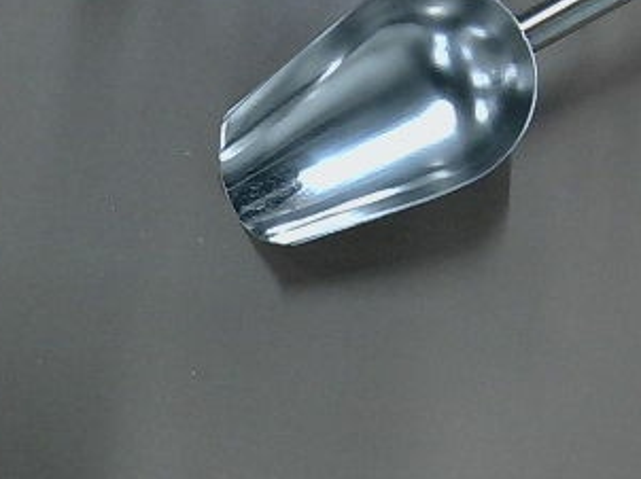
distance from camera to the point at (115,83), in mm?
About 479 mm
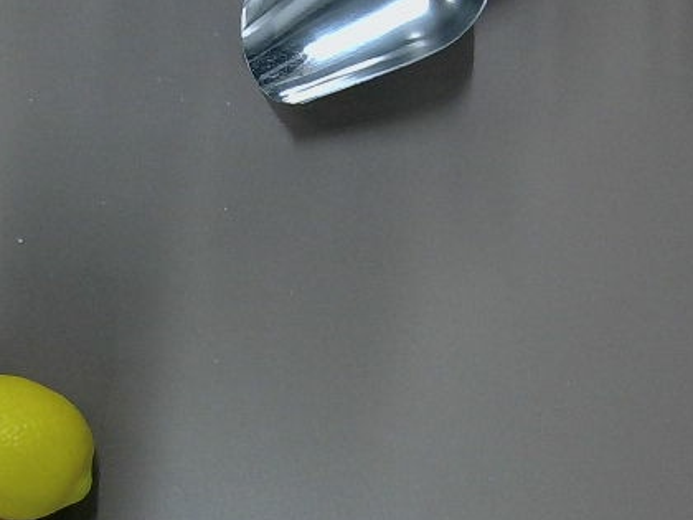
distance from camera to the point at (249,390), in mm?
About 431 mm
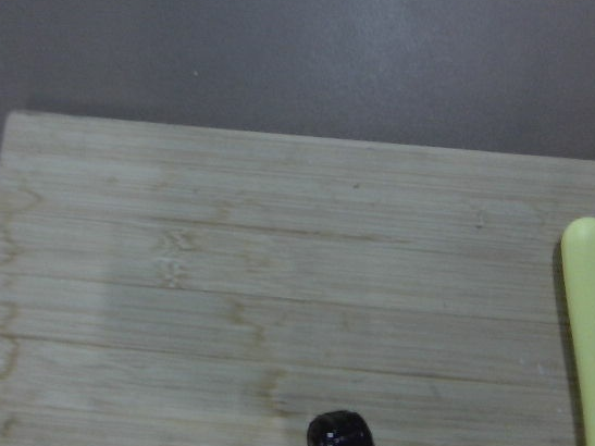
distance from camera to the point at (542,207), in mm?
About 193 mm
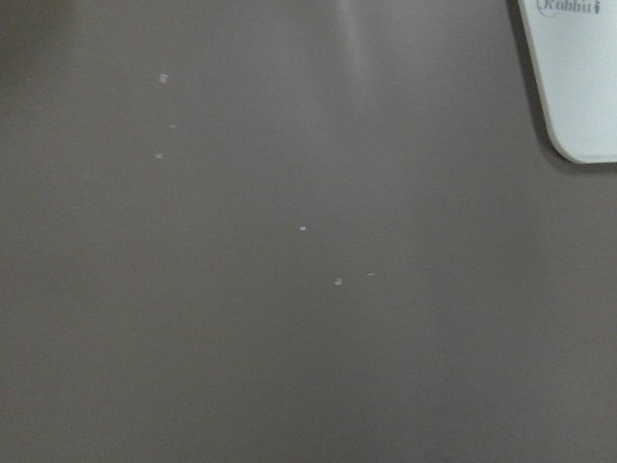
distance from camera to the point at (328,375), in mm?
About 334 mm
